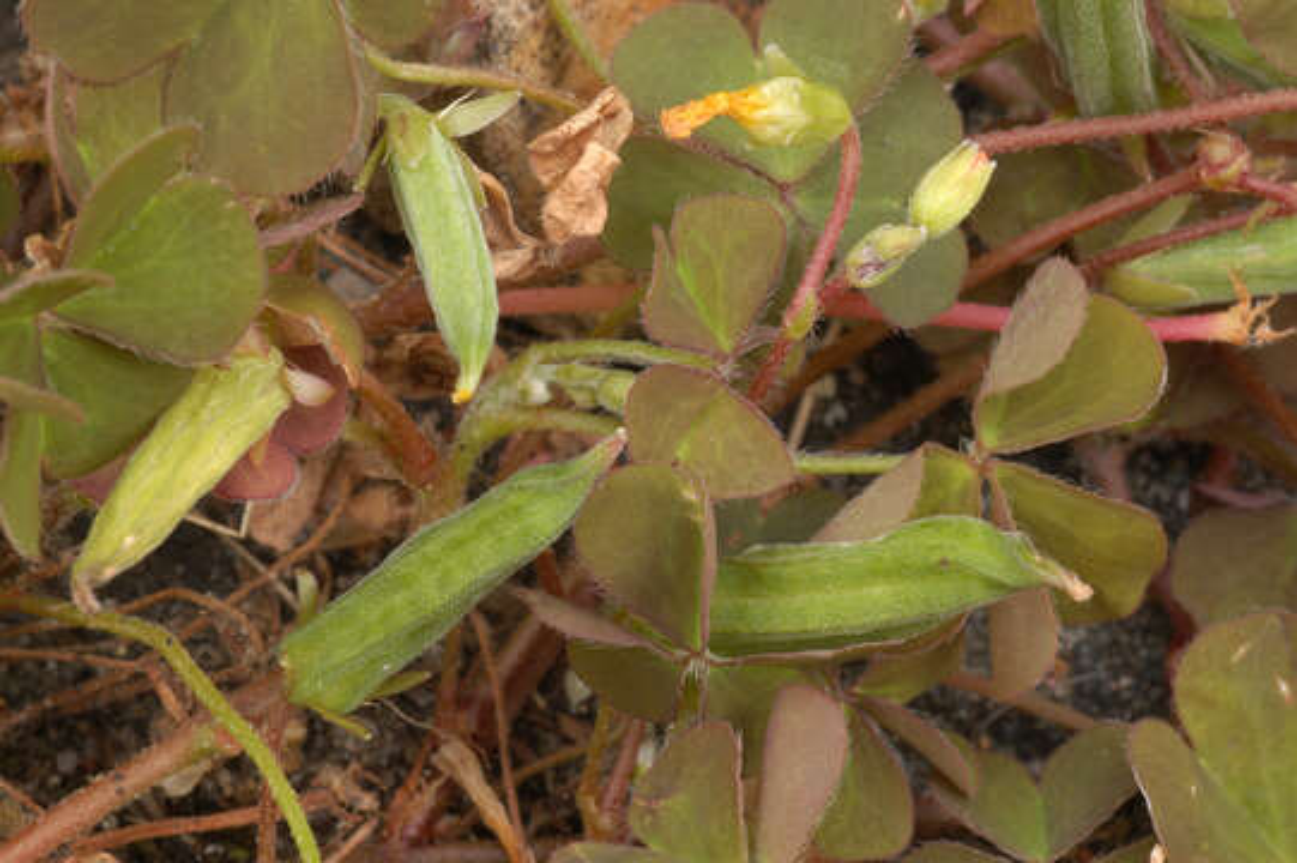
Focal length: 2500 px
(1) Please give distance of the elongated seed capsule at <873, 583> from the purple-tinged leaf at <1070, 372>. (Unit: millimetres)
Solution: 11 millimetres.
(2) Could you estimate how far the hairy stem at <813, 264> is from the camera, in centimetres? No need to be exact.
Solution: 9 centimetres.
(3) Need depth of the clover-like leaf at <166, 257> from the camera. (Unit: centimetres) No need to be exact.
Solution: 8 centimetres.
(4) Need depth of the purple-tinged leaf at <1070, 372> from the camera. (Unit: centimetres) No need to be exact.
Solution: 9 centimetres.
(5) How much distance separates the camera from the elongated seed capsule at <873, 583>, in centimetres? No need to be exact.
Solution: 9 centimetres.
